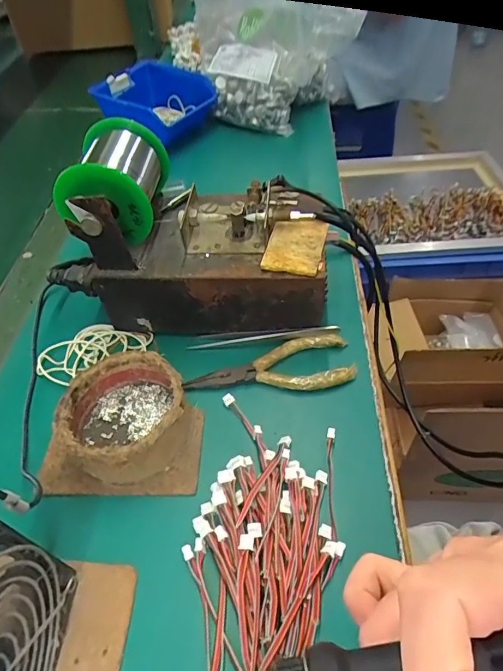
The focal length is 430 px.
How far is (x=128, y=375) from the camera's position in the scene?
1.099 feet

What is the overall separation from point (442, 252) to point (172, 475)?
0.89 metres

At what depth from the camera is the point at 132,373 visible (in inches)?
13.14

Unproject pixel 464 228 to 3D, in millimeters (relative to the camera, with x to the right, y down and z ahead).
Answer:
(502, -253, 1024)

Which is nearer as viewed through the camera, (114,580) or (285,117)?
(114,580)

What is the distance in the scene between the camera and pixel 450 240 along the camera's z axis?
3.298 ft

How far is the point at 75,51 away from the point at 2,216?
20.92 inches

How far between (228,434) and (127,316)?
13.1 cm

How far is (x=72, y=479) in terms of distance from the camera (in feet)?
0.97

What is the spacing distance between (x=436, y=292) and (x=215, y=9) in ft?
2.17

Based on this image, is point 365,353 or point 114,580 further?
point 365,353

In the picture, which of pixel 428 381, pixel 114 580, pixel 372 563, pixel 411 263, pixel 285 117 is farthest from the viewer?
pixel 411 263

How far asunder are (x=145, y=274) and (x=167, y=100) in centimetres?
43.2

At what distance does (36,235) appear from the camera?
1.509ft

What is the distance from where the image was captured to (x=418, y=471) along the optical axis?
0.86 m

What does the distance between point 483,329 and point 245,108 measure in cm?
68.3

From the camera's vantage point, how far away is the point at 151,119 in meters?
0.55

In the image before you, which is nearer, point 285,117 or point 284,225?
point 284,225

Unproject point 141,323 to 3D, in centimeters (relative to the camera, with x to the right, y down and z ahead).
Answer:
(-9.3, -1.0, 36.6)

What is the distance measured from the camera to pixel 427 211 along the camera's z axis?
3.545 feet

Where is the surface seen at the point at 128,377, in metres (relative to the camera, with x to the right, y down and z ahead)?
(-0.095, 0.032, 0.336)

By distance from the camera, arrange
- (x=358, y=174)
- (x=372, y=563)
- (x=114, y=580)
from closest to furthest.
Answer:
1. (x=372, y=563)
2. (x=114, y=580)
3. (x=358, y=174)

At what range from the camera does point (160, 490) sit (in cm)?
28.8
